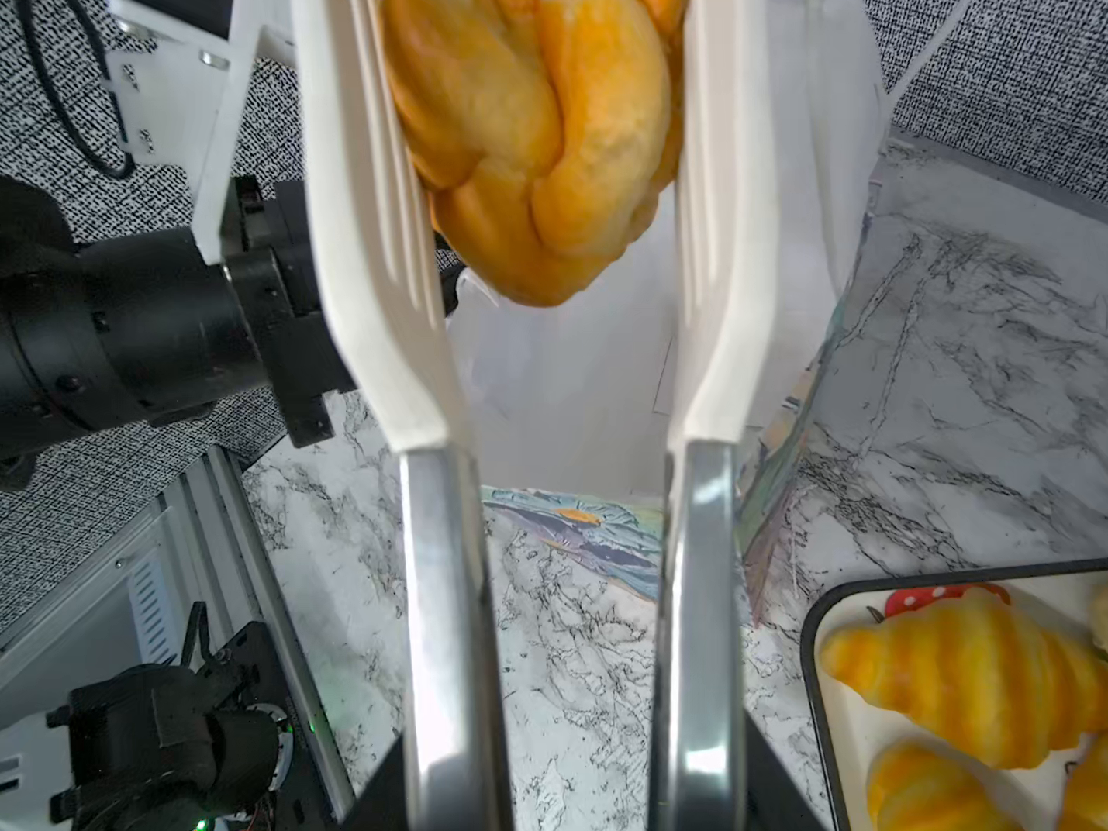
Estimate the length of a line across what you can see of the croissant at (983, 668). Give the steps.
True size: about 7.7 cm
Endpoints: (946, 741), (1015, 609)
Apparent size = sqrt((1015 - 946)^2 + (741 - 609)^2) = 149 px
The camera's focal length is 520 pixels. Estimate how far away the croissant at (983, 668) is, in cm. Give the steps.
Distance from the camera = focal length * true size / apparent size = 520 * 7.7 / 149 = 26.9 cm
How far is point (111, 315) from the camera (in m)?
0.16
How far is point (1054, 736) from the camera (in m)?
0.27
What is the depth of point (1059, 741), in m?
0.27
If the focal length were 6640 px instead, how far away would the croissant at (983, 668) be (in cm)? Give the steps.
Distance from the camera = focal length * true size / apparent size = 6640 * 7.7 / 149 = 343.1 cm
